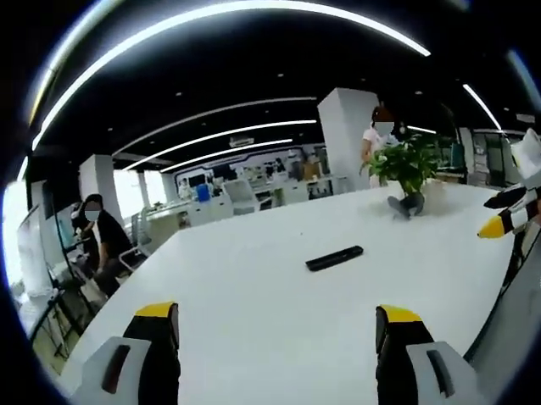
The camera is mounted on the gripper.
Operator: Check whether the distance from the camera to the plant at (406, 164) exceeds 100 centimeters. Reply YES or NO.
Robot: NO
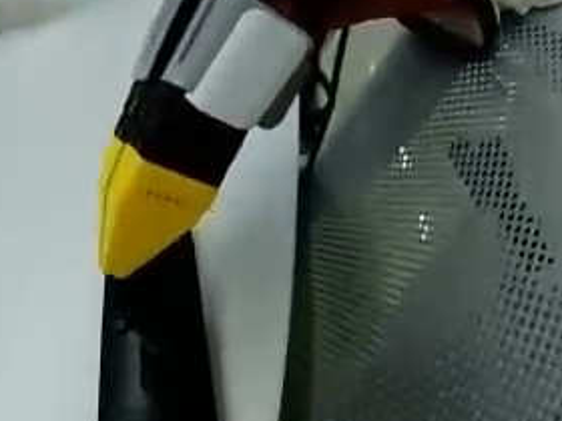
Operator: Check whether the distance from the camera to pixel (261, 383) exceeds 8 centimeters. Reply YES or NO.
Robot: YES
